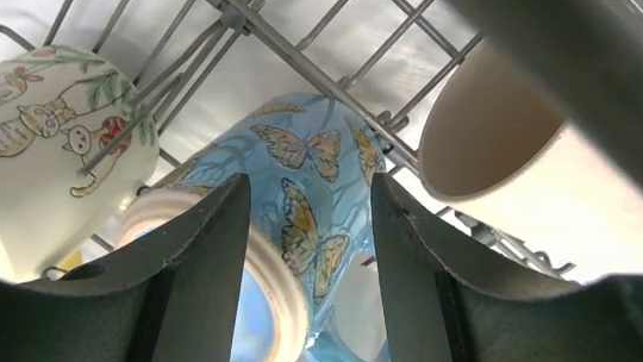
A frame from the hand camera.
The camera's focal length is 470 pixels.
### If the beige cup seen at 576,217 were slid sideways to the farther side edge of the photo, which edge would it reach, right or left?
left

### Should the gripper head right in the camera's view if it wants to get sideways closer to the beige cup?
yes

### Which side of the white mug seen at 26,119 do I put my fingers on to slide it closer to the gripper, right or left, in the camera view?
left

### If the camera were level and pointing due north, would the white mug seen at 26,119 be toward the west or east?
west

